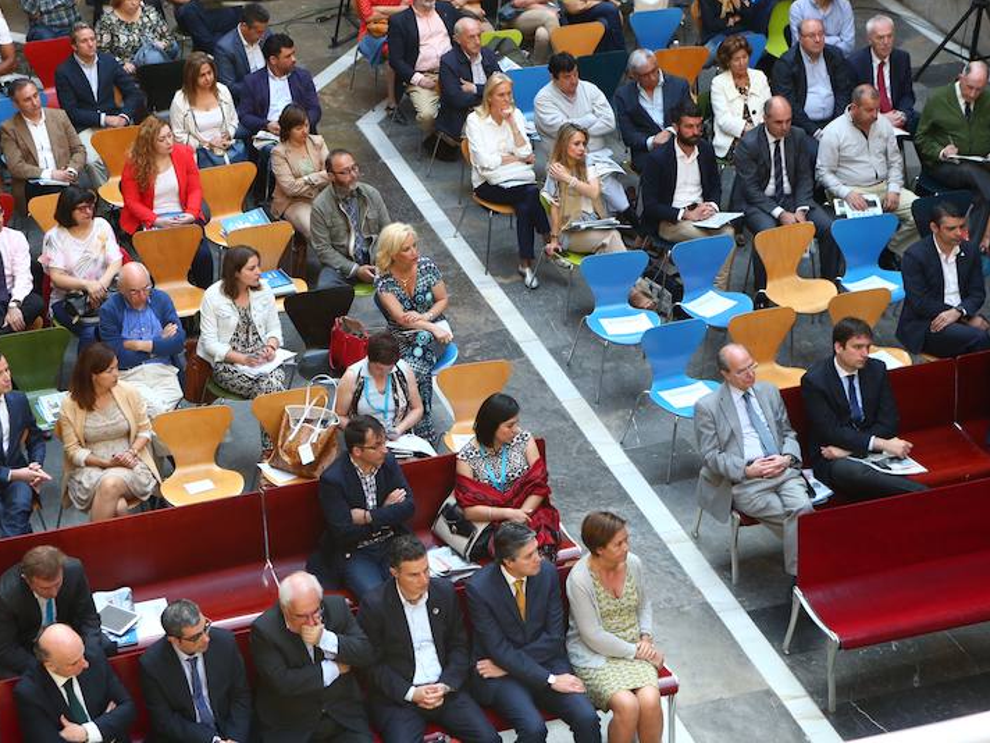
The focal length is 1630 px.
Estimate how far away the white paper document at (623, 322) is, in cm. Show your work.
Opposite edges: (602, 329), (655, 322)
Real span ~ 31.1 cm
Apparent span = sqrt((655 - 602)**2 + (329 - 322)**2) = 53 px
Depth = focal length * real span / apparent span = 1630 * 31.1 / 53 = 956.5 cm
